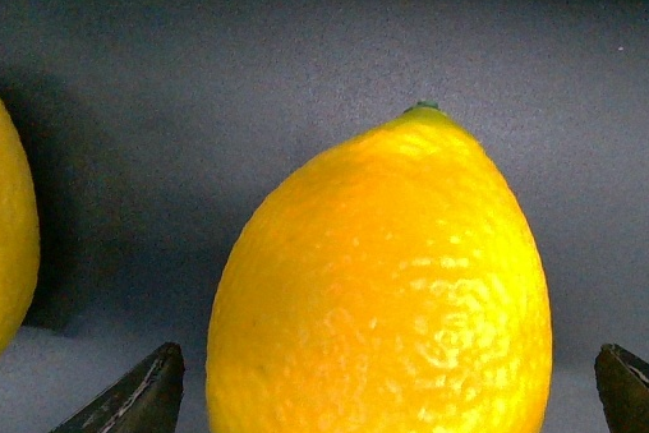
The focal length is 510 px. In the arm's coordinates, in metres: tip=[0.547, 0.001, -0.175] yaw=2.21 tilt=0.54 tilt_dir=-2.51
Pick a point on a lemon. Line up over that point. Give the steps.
Lemon: pixel (383, 334)
Spot straight below the gripper: (383, 363)
Error right in the image ≈ -0.004 m
Error up in the image ≈ 0.010 m
Image right, in the arm's axes = (cos(yaw), sin(yaw)) = (cos(2.21), sin(2.21)) = (-0.597, 0.803)
Image up, in the arm's axes = (-sin(yaw), cos(yaw)) = (-0.803, -0.597)
Move = error right × image right + error up × image up = -0.004 × (-0.597, 0.803) + 0.010 × (-0.803, -0.597) = (-0.006, -0.009) m
Goal = tip + move = (0.547, 0.001) + (-0.006, -0.009) = (0.541, -0.008) m
Distance to move = √((-0.006)² + (-0.009)²) = 0.011 m
Lined up to begin with (within 0.02 m)? 0.011 < 0.02, so yes
